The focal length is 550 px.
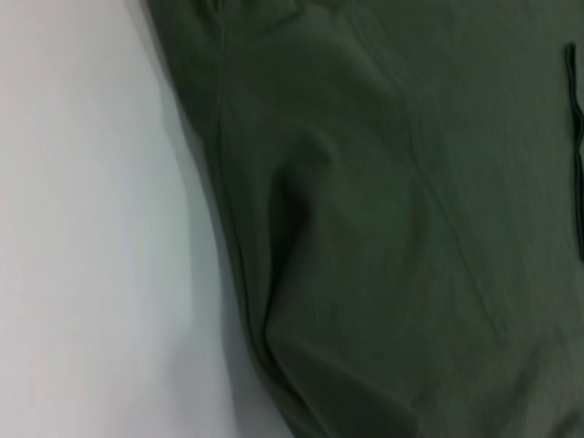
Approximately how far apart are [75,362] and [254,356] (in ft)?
0.192

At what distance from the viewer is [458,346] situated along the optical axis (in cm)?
25.5

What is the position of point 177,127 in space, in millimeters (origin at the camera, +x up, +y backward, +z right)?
(35, -204, -40)

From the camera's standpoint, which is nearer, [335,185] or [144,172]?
[144,172]

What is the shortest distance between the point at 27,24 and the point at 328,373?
0.512 feet

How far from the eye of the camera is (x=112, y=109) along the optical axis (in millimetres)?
190

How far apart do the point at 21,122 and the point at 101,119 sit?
0.025 meters

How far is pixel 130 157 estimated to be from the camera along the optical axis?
0.620 ft

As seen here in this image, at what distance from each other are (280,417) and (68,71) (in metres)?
0.138

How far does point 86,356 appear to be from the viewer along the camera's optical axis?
0.164 m

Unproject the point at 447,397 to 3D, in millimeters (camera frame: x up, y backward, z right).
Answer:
(-76, -242, 70)

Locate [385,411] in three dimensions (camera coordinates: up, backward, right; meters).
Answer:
(-0.073, -0.215, 0.038)

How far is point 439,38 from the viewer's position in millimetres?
317

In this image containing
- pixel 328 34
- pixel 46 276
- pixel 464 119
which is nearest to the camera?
pixel 46 276

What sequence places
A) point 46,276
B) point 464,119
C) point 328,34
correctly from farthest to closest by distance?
point 464,119, point 328,34, point 46,276

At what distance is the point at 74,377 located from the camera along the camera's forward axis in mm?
161

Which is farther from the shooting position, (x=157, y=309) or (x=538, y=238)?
(x=538, y=238)

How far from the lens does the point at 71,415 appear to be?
0.157 m

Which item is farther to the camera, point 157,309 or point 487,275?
point 487,275

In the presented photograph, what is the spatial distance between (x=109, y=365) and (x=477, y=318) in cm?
17.8

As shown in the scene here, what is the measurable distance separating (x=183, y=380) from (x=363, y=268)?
0.087m

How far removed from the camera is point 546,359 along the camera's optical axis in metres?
0.295

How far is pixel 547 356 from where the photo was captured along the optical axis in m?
0.297
